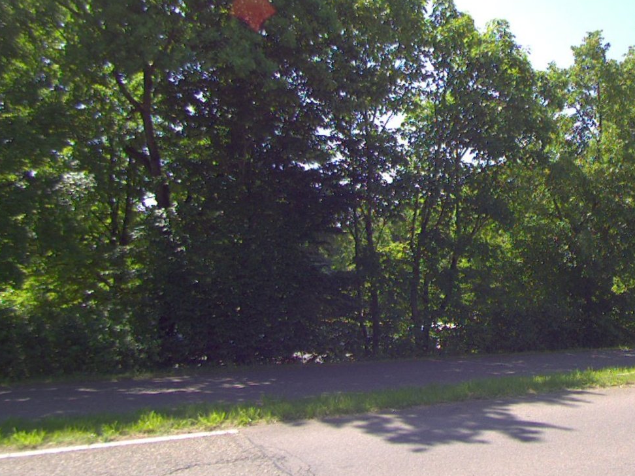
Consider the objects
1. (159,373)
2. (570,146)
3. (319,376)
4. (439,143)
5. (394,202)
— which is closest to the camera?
(319,376)

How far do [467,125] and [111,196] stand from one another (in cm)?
1073

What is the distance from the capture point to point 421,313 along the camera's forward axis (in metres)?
14.7

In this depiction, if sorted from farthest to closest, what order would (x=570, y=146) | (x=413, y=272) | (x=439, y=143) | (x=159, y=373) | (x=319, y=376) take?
1. (x=570, y=146)
2. (x=439, y=143)
3. (x=413, y=272)
4. (x=159, y=373)
5. (x=319, y=376)

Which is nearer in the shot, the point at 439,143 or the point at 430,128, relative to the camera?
the point at 430,128

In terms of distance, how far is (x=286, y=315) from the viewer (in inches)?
489

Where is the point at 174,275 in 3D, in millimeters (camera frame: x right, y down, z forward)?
(-2605, 684, 12259)

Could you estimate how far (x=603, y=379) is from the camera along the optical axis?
763 cm

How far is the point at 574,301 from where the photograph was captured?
55.7ft

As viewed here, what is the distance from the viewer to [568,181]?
15315 millimetres

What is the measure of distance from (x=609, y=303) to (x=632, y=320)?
1345 mm

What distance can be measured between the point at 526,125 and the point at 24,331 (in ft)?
35.1

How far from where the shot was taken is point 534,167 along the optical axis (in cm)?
1666

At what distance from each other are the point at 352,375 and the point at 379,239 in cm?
658

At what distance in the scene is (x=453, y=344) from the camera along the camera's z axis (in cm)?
1434

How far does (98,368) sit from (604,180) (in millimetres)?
12963

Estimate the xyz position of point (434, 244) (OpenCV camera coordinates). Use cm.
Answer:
(255, 13, 1380)

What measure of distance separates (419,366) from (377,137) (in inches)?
206

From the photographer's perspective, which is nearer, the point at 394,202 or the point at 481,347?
the point at 394,202

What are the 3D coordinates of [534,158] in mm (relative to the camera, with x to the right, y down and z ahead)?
(4981, -1754, 14372)

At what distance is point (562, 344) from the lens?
1441 cm

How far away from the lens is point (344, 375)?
396 inches

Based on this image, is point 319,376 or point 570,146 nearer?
point 319,376
